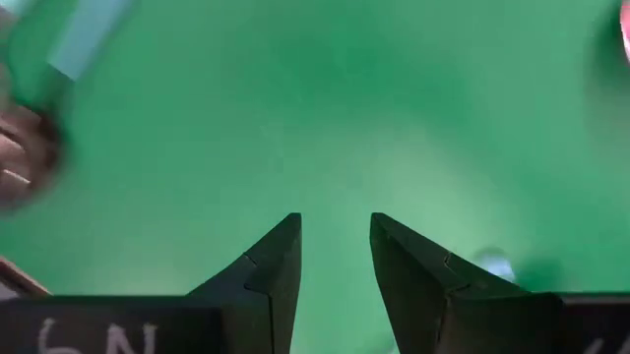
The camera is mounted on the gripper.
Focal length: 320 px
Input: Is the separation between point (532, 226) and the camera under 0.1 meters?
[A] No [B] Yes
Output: [A] No
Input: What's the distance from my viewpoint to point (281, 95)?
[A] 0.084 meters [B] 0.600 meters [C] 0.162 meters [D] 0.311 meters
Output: [C] 0.162 meters
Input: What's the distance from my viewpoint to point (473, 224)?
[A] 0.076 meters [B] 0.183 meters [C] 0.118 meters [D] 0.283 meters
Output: [B] 0.183 meters
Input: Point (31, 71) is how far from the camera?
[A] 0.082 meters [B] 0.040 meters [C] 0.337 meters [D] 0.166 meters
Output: [D] 0.166 meters
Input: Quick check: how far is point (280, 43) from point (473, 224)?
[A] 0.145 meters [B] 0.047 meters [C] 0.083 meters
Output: [A] 0.145 meters
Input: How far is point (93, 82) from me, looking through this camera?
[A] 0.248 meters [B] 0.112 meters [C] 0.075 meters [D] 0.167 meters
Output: [D] 0.167 meters
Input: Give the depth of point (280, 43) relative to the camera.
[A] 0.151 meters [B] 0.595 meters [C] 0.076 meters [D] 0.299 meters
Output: [A] 0.151 meters
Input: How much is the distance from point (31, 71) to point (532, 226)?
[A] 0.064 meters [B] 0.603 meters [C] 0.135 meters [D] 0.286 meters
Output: [D] 0.286 meters
